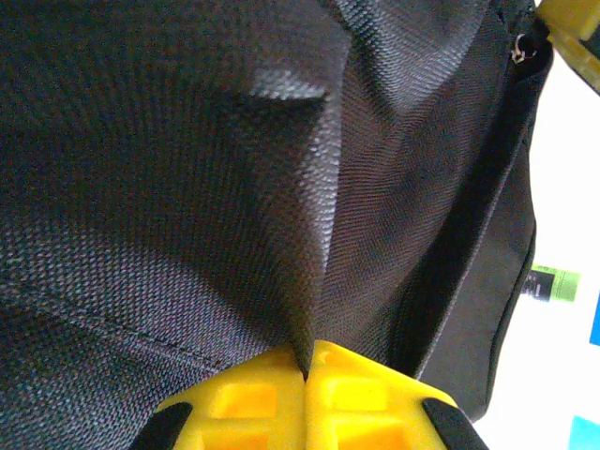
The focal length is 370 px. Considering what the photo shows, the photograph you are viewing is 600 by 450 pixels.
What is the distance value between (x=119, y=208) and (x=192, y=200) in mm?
14

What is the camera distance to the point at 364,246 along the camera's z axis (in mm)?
132

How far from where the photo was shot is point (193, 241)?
8.2 cm

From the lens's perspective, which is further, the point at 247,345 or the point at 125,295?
the point at 247,345

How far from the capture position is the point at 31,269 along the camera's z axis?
2.61 inches

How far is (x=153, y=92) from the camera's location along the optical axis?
6.6cm

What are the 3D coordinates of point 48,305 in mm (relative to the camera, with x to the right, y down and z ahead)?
(-47, 15, 68)

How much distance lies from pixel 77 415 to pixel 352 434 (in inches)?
2.30

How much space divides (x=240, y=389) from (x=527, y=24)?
0.214m

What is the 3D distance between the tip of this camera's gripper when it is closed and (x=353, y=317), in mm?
46

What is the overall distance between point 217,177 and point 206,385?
0.041 m

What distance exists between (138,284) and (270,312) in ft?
0.109

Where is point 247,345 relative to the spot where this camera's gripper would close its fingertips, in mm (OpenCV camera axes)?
(-16, -2, 4)

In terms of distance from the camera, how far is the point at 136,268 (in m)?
0.077

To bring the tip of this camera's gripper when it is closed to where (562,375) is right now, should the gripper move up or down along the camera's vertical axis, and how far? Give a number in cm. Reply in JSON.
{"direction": "down", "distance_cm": 22.2}

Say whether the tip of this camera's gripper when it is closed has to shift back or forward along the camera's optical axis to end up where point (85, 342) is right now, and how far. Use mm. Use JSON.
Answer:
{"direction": "back", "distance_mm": 20}

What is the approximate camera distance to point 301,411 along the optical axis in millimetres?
61

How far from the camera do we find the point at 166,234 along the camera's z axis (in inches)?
3.11

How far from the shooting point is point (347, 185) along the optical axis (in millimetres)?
116

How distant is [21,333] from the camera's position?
0.218 ft

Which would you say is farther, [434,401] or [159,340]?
[159,340]

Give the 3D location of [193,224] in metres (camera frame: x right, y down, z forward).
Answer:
(-0.024, 0.000, 0.081)

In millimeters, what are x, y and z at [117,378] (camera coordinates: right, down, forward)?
(-40, 34, 79)
